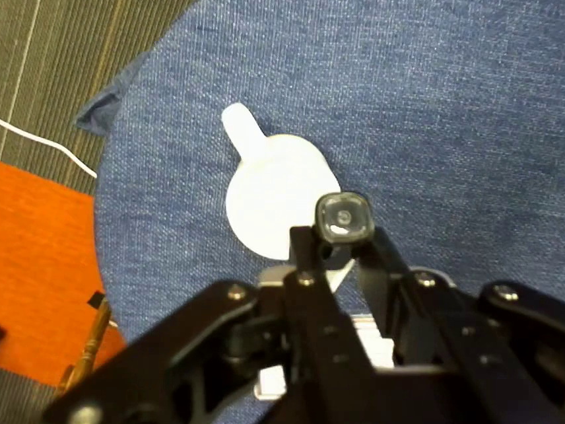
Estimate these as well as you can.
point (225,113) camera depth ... 39.3 centimeters.
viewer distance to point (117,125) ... 45.3 centimeters.
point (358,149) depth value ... 47.4 centimeters.
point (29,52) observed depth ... 108.6 centimeters.
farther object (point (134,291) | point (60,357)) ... Point (60,357).
